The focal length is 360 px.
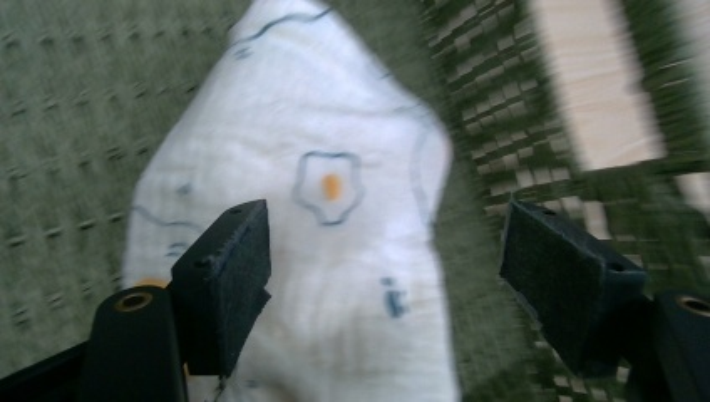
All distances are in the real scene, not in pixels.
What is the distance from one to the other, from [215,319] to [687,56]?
0.410m

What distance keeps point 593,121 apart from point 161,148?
296 mm

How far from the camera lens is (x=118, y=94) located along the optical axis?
155mm

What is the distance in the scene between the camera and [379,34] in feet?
0.669

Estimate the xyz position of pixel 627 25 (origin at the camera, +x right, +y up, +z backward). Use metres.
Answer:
(0.235, 0.152, -0.312)

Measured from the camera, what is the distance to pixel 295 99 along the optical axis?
168 mm

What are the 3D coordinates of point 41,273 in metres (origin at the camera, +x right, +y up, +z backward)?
(-0.119, -0.028, -0.137)

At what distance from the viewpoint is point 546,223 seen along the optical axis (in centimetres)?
8.3

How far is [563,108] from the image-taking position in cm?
16.0

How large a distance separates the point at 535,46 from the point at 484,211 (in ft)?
0.317

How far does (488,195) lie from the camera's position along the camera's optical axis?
8.41 inches

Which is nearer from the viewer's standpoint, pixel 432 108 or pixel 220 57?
pixel 220 57

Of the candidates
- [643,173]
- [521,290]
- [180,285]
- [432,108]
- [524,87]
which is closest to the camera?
[180,285]

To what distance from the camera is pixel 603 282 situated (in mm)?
66

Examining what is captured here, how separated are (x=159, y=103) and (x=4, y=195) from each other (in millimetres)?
66

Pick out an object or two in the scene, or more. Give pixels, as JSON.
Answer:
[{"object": "cloth", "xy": [327, 243]}]

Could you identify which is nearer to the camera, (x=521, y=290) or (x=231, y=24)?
(x=521, y=290)

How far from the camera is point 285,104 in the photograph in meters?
0.166
